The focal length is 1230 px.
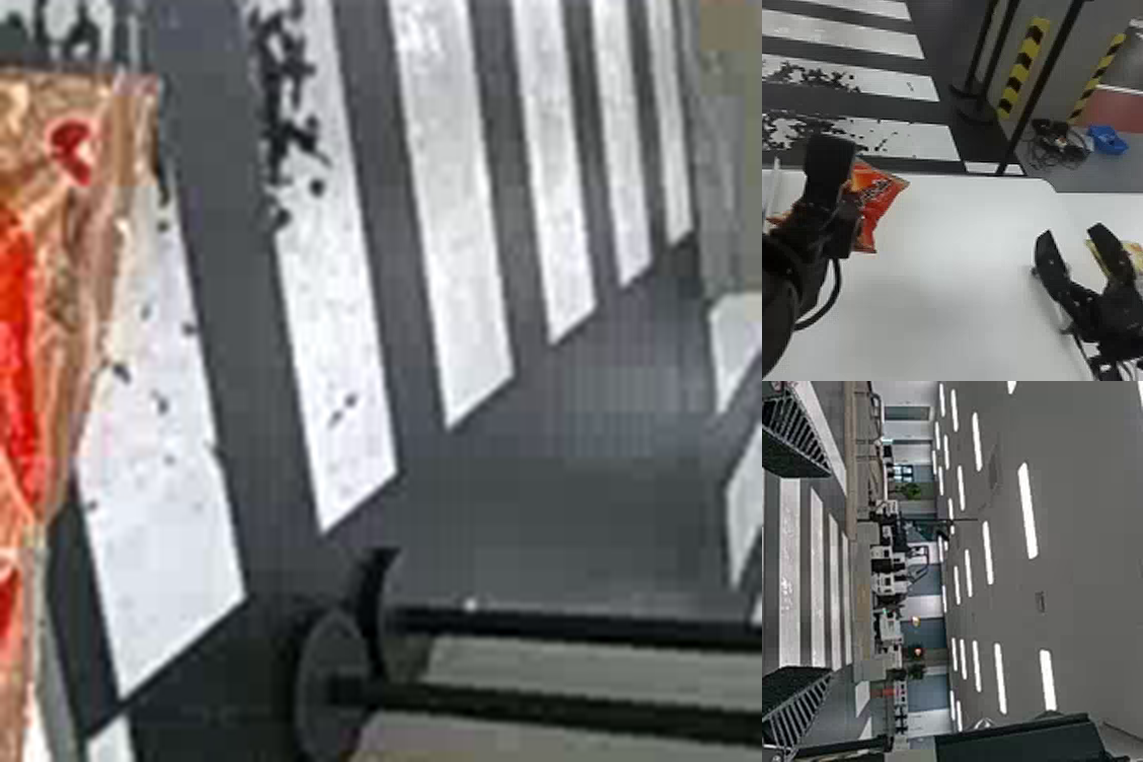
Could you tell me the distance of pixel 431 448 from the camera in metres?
3.062

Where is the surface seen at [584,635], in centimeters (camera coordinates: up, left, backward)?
(-52.1, -39.7, -262.2)

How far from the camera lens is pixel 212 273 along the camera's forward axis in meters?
2.152

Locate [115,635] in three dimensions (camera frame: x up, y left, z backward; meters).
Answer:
(-0.394, 0.412, -1.851)

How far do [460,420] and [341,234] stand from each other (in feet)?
2.598

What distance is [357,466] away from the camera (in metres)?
2.678

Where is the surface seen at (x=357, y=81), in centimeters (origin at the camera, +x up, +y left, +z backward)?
(65.9, 6.3, -274.8)

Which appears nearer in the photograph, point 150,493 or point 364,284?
point 150,493

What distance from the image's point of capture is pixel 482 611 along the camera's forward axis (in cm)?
271.3

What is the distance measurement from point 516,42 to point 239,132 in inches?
68.20

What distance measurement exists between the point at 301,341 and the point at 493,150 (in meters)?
1.332

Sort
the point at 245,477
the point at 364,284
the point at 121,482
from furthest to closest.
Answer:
the point at 364,284
the point at 245,477
the point at 121,482

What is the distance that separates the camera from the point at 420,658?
2.916m

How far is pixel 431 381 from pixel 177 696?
127.8 centimetres

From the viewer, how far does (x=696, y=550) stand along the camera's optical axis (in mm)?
5928

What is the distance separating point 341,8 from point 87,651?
1.546 m

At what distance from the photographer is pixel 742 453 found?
7140 mm

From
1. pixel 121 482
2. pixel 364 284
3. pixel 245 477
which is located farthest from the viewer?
pixel 364 284

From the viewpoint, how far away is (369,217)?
2.784 meters

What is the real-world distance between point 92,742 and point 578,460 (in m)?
2.709

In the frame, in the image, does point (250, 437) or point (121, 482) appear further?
point (250, 437)

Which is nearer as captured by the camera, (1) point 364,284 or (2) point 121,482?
(2) point 121,482

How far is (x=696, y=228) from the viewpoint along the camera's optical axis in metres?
6.160
